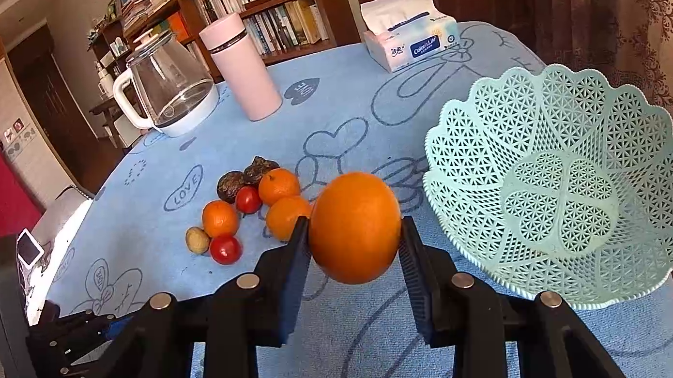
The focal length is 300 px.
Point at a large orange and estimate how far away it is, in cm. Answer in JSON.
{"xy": [354, 230], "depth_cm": 10.2}
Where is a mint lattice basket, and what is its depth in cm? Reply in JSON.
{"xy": [564, 184], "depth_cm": 19.2}
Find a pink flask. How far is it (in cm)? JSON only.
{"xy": [230, 46], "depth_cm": 36.3}
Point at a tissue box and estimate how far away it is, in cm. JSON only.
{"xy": [408, 28], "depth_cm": 39.8}
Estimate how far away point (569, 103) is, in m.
0.217
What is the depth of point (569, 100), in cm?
21.7
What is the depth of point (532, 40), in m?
1.052
